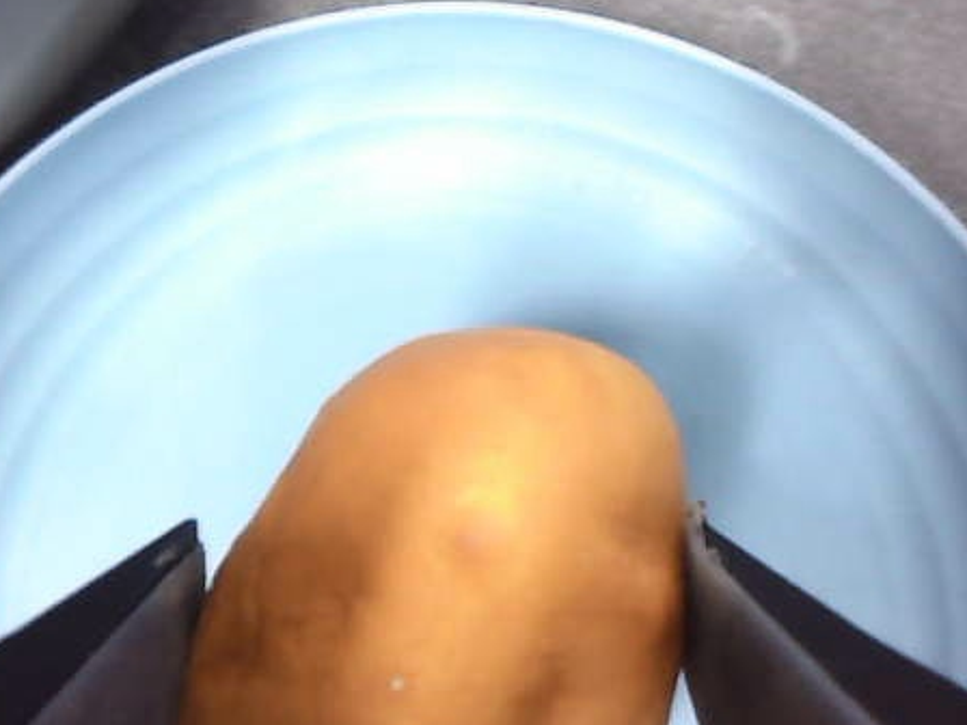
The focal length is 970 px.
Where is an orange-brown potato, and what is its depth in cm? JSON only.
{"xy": [443, 609], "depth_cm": 9.6}
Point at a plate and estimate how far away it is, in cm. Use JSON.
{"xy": [102, 367], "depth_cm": 17.2}
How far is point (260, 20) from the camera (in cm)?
19.1
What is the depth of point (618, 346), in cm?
16.6
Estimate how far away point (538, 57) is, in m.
0.162
